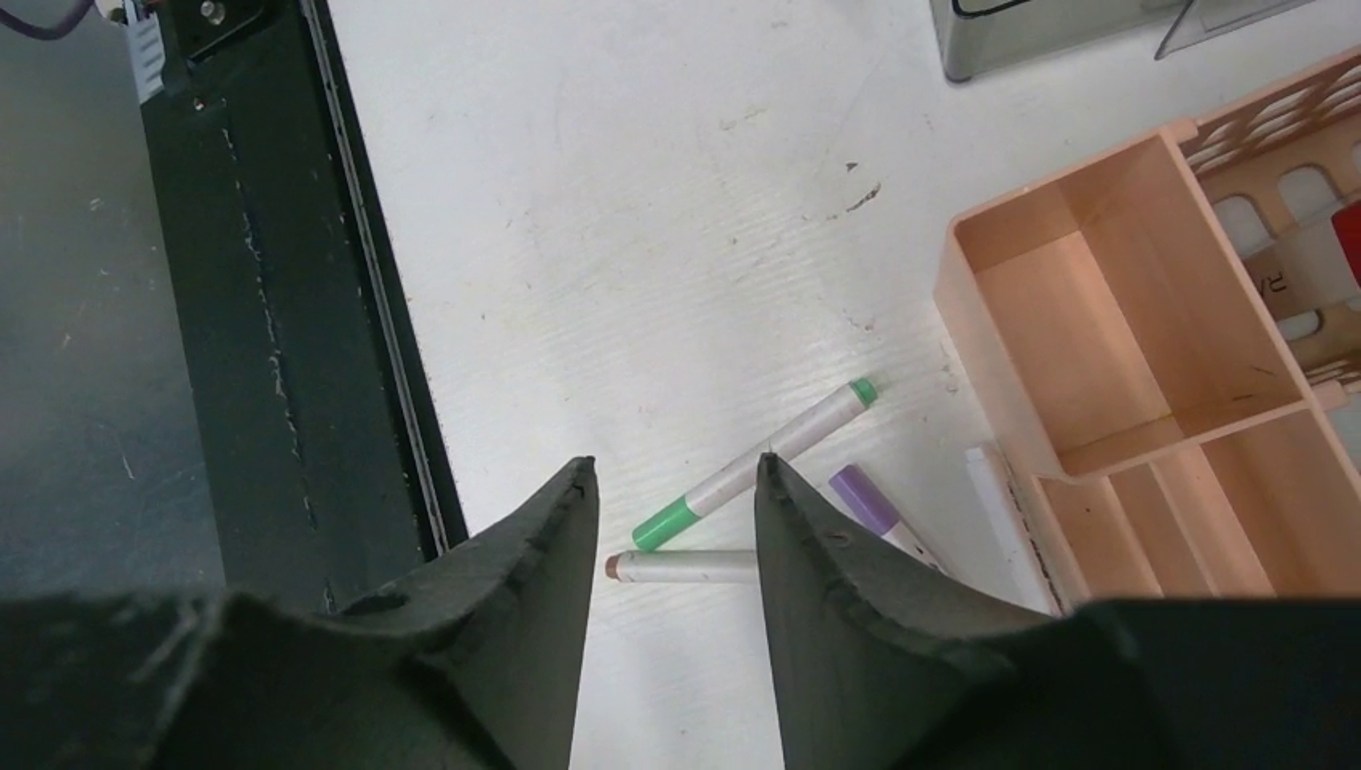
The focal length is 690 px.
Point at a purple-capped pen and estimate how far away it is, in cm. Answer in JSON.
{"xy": [853, 485], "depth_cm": 28.4}
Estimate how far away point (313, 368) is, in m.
0.381
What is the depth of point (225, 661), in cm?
3.3
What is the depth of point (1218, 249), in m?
0.184
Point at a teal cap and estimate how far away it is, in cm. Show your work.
Pixel: (673, 520)
Edges: (635, 544), (689, 509)
Size in the image = √((689 - 635)² + (544 - 509)²) = 64 px
Physical size ≈ 2.9 cm
Depth = focal length × physical size / size in the image = 690 × 2.9 / 64 = 31.3 cm
